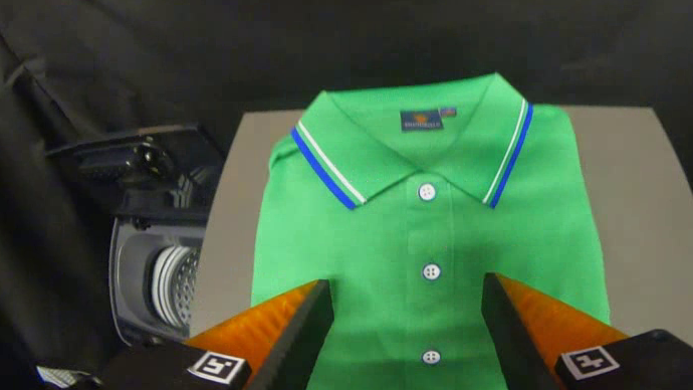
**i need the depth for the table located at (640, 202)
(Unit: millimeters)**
190 millimeters

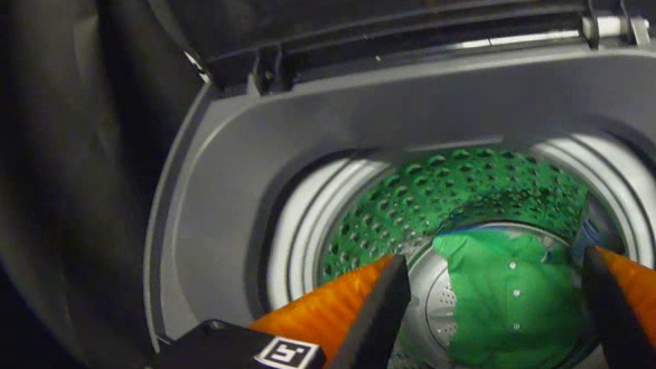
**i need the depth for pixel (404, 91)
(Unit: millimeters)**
214 millimeters

